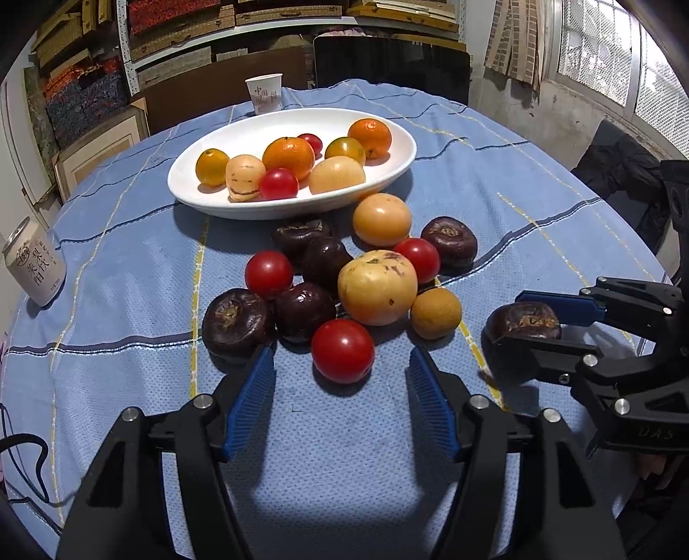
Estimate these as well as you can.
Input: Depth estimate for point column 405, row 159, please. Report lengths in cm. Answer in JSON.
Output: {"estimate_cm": 21.3}
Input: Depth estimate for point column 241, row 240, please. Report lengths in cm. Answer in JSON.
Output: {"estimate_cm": 19.6}
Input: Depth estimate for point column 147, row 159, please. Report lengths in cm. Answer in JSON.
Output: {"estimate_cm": 35.5}
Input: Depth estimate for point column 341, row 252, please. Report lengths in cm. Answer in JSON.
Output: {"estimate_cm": 14.7}
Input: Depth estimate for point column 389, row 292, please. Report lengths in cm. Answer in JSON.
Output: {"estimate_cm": 12.0}
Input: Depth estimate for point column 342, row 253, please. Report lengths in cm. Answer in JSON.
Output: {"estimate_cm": 14.7}
